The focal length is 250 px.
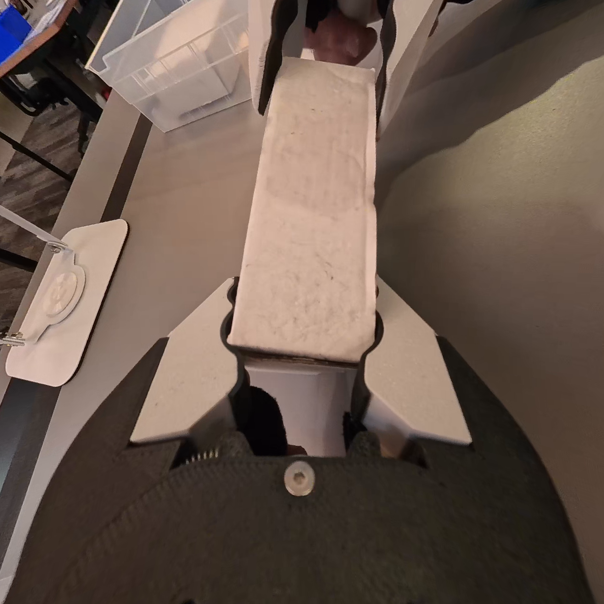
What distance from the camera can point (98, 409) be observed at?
0.066 meters

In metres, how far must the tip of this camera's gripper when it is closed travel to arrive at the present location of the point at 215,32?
0.308

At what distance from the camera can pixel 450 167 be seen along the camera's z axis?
0.201 metres

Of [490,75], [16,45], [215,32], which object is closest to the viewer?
[490,75]

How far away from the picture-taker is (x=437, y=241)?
0.613 ft

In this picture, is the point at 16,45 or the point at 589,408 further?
the point at 16,45

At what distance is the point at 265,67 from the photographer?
121 millimetres

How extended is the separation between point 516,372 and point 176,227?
1.146ft

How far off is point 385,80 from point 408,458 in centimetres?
15.1

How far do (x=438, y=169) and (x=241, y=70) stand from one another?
0.270m

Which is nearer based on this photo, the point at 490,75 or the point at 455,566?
the point at 455,566

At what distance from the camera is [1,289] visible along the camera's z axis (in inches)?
88.02

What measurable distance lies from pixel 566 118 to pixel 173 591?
0.305 meters

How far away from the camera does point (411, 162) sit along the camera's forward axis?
0.216 meters

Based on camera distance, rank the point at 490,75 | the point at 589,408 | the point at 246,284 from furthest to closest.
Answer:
the point at 490,75, the point at 589,408, the point at 246,284

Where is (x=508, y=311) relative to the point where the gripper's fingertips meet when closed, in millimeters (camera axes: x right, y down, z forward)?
(127, 22, 5)

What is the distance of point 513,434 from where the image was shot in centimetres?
6.0

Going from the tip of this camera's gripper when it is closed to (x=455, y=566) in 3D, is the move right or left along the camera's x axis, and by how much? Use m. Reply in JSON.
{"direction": "right", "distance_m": 0.024}

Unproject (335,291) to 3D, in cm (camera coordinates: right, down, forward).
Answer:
(1.2, -0.4, 9.3)

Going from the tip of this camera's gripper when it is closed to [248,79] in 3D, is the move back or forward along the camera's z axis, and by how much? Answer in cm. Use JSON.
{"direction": "forward", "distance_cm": 16.2}

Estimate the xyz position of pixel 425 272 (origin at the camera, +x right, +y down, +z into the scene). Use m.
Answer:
(0.089, -0.021, 0.183)

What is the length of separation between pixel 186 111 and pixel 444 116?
1.112 ft

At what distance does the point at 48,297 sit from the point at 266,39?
16.57 inches

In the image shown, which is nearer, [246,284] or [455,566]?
[455,566]

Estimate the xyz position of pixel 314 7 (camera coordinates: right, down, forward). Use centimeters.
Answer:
(0.7, -17.7, 15.2)

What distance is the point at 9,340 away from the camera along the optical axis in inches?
12.39

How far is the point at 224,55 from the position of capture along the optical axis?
0.948 feet
